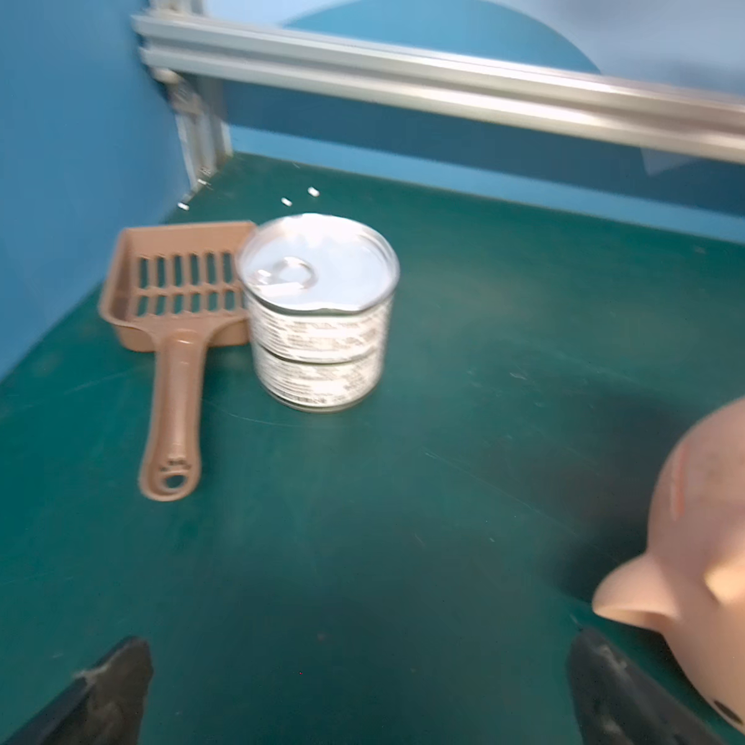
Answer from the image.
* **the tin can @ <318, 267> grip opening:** 6.6 cm
